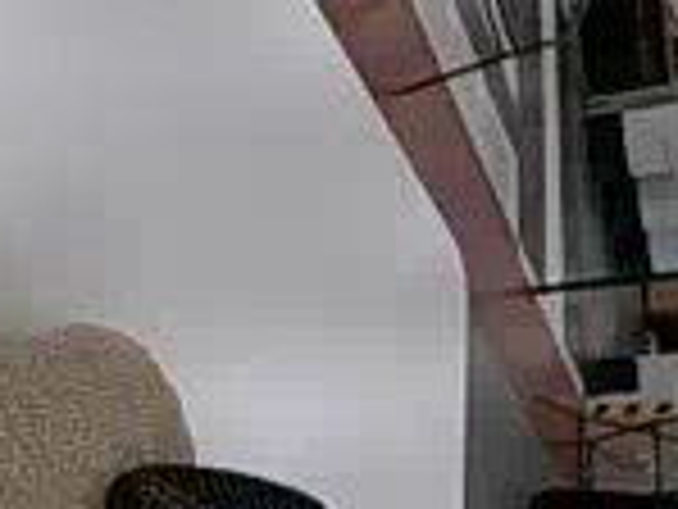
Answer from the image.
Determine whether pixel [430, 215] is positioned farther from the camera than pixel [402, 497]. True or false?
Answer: True.
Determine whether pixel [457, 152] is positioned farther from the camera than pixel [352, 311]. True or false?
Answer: True.
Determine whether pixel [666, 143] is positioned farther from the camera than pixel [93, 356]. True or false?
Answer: True.
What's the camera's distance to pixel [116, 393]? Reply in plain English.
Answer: Along the camera's viewing axis, pixel [116, 393] is 278mm out.
